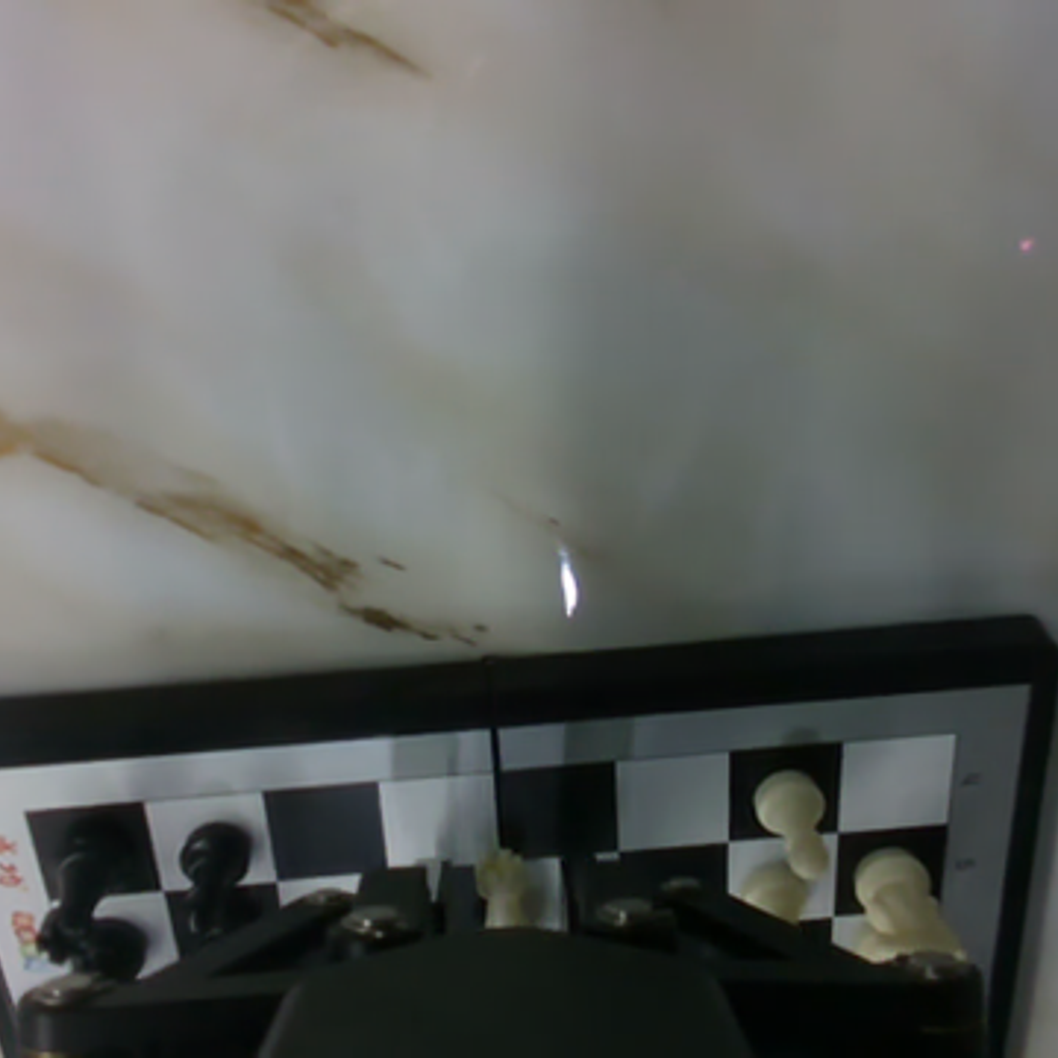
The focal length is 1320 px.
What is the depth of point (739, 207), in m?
0.220
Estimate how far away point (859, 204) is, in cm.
22.1
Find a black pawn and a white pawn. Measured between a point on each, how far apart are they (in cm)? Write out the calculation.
Black pawn: at (213, 856), depth ~ 24.9 cm
White pawn: at (789, 797), depth ~ 25.3 cm
Difference across the image ~ 10.9 cm
Depth difference = 25.3 - 24.9 = 0.4 cm
Total distance = sqrt(difference across the image**2 + depth difference**2) = sqrt(10.9**2 + 0.4**2) = 10.9 cm
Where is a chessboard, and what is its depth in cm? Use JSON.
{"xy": [571, 759], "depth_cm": 25.1}
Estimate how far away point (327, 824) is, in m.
0.254
